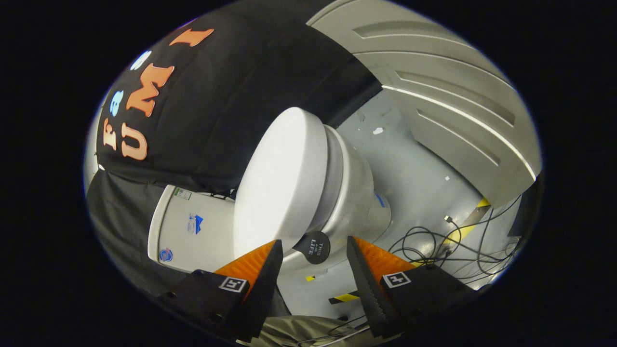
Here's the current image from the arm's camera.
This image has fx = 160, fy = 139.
### From the camera, how far is the point at (213,91), in centimeters?
47.9

### Who's closer to the camera, the point at (197,125) or the point at (273,64)?
point at (273,64)

### Let me check the distance from the point at (197,125) to the point at (344,78). (in centimeters)
74.4

### Could you estimate how far the point at (344,78) is from the camera, in centimeters?
58.3

### Give me the range from the camera to the point at (269,77). (in centimeters)
51.6

### Tell me how far into the scene the point at (273,91) sits, measured from the camera. (in centimeters)
57.5

